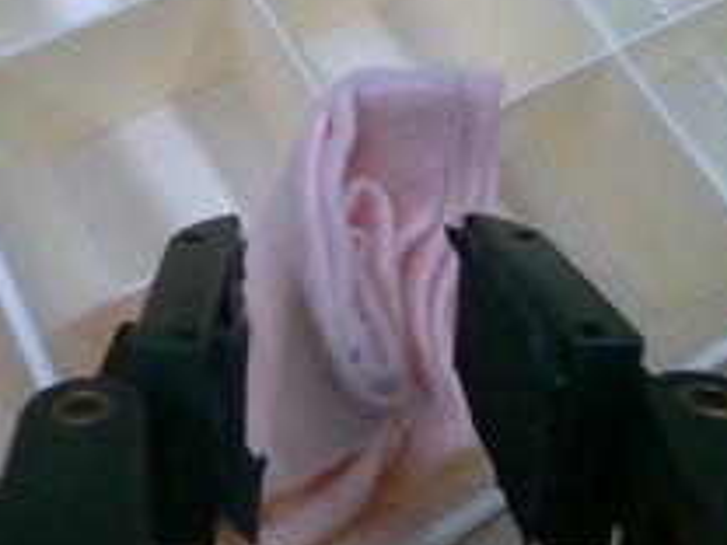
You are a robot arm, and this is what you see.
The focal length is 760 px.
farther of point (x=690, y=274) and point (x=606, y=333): Point (x=690, y=274)
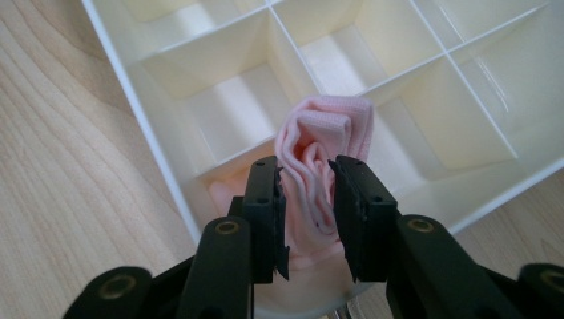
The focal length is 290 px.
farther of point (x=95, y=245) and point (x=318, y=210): Point (x=95, y=245)
